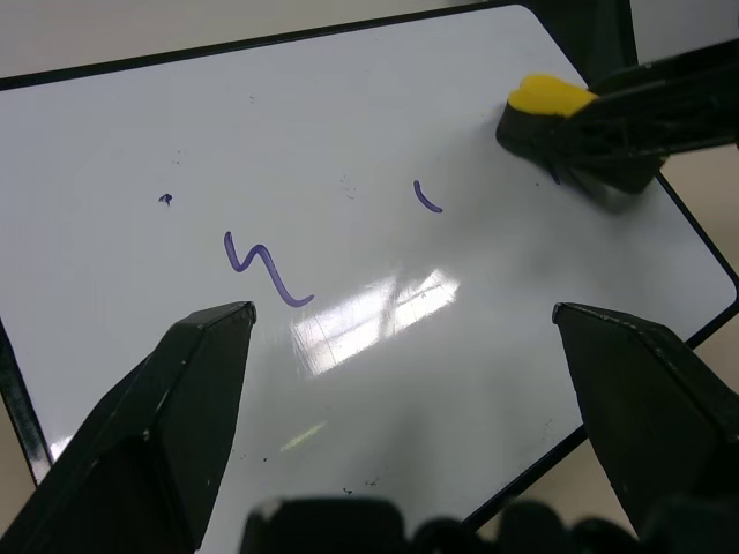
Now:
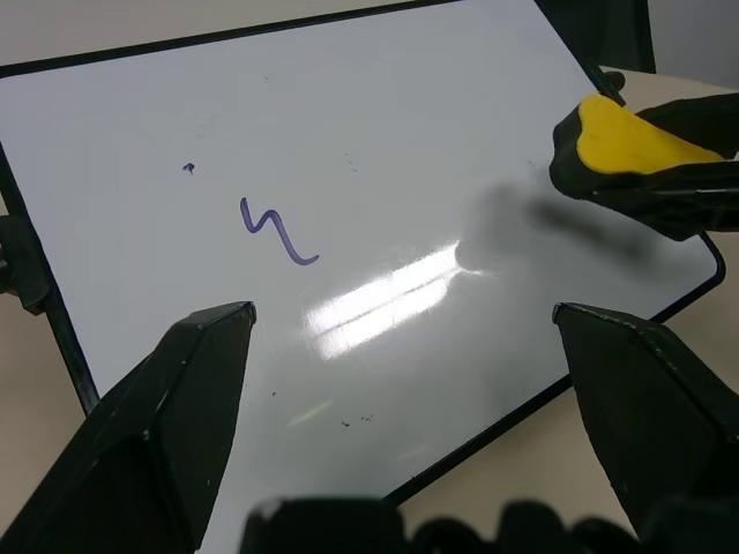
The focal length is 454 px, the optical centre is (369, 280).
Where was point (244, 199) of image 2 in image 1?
[228, 233]
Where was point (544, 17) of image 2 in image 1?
[544, 32]
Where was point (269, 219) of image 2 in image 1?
[257, 256]
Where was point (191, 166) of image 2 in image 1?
[168, 197]
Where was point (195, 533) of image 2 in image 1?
on the gripper
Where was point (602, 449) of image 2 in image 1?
on the gripper
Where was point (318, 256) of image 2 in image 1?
[312, 296]
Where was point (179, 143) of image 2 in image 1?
[155, 171]
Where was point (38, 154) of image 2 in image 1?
out of view
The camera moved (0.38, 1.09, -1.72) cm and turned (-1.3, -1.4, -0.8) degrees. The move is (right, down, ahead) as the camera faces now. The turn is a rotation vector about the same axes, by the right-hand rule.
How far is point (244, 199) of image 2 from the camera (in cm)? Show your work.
In image 1: (228, 233)
Lens distortion: small
Without the rotation = (228, 233) rotated by (1.3, 1.4, 0.8) degrees = (240, 221)
Disparity in y = 221 − 199 = 22 px
Pixels from centre = 221 − 280 = -59 px
Depth = (focal length × move down − pixels from centre × move ahead) / disparity = (454 × 1.09 − (-59) × (-1.72)) / 22 = (494.86 − 101.48) / 22 = 393.38 / 22 = 17.9 cm
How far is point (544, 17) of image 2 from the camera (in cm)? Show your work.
In image 1: (544, 32)
Lens distortion: small
Without the rotation = (544, 32) rotated by (1.3, 1.4, 0.8) degrees = (563, 19)
Disparity in x = 563 − 544 = 19 px
Pixels from centre = 563 − 369 = 194 px
Depth = (focal length × move right − pixels from centre × move ahead) / disparity = (454 × 0.38 − 194 × (-1.72)) / 19 = (172.52 − (-333.68)) / 19 = 506.2 / 19 = 26.6 cm
